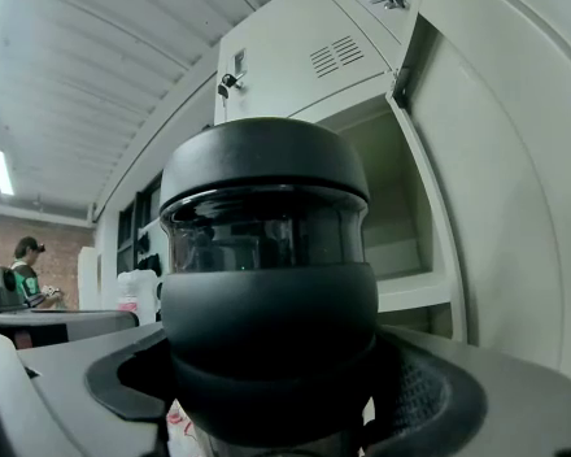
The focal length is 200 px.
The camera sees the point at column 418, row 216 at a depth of forty centimetres.
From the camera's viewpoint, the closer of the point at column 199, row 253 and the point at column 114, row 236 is the point at column 199, row 253.
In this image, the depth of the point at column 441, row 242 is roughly fifteen centimetres.
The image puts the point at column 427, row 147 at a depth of sixteen centimetres.
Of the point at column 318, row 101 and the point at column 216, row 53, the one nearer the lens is the point at column 318, row 101.
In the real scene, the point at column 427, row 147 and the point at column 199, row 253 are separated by twenty-one centimetres, point to point.
